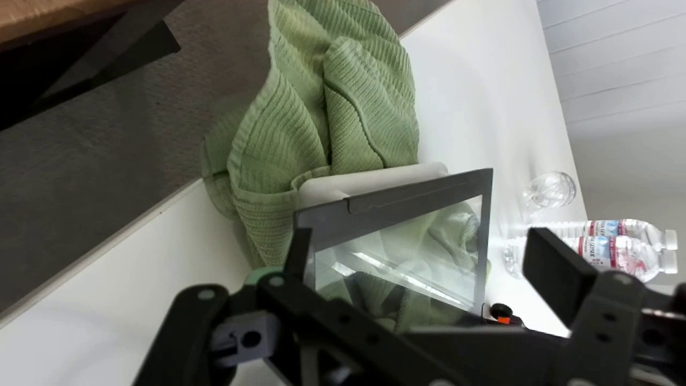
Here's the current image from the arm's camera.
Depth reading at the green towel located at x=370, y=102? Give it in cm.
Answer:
Around 30.6 cm
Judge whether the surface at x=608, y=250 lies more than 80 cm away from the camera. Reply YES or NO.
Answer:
NO
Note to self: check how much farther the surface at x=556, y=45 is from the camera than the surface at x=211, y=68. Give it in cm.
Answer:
Around 30.2 cm
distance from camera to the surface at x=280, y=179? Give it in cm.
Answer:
Around 24.3 cm
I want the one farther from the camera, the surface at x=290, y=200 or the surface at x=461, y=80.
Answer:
The surface at x=461, y=80
